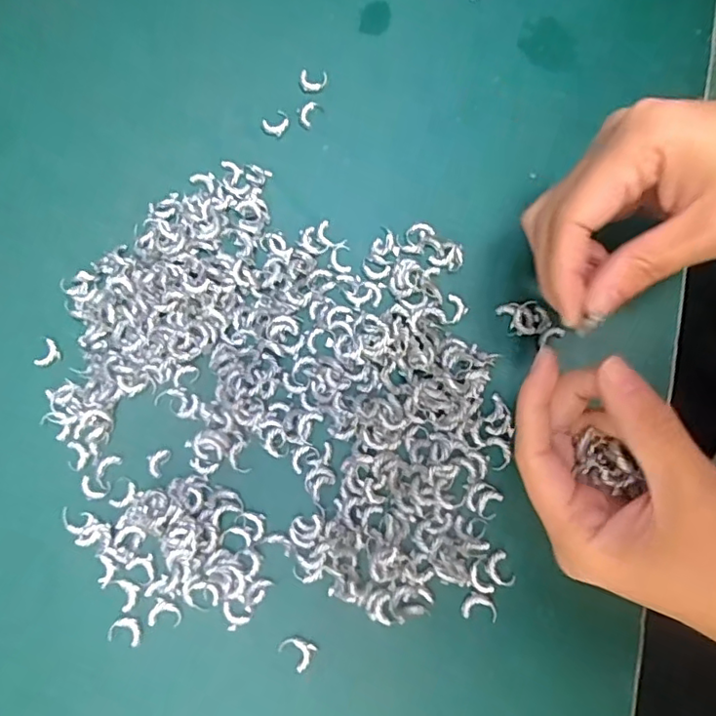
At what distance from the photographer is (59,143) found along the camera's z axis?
0.306 m

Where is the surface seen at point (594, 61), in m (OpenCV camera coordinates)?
(0.124, -0.156, 0.306)

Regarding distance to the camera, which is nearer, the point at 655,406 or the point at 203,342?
the point at 655,406

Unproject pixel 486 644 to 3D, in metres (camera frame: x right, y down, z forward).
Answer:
(0.057, 0.128, 0.260)

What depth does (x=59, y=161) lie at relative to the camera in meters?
0.304

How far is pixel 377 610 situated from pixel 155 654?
10.2 centimetres

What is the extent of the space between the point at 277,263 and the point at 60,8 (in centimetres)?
19.3

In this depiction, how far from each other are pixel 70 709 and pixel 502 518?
0.215 m

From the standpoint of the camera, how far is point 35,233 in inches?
11.67

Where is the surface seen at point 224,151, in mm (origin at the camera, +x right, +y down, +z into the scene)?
(-69, -107, 302)

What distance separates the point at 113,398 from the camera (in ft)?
0.914

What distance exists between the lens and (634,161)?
19.7cm

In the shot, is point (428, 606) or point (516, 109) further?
point (516, 109)

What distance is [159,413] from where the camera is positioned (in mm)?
280

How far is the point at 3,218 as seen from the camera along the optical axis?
299mm

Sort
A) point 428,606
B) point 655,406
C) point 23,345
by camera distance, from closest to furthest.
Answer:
1. point 655,406
2. point 428,606
3. point 23,345

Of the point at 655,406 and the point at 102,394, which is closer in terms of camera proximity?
the point at 655,406

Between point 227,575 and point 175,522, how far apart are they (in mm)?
34

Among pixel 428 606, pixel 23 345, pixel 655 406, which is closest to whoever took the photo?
pixel 655 406

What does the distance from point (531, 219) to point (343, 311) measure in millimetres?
96

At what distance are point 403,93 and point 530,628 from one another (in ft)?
0.889

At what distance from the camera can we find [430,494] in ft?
0.881

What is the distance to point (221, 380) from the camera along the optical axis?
0.279 metres
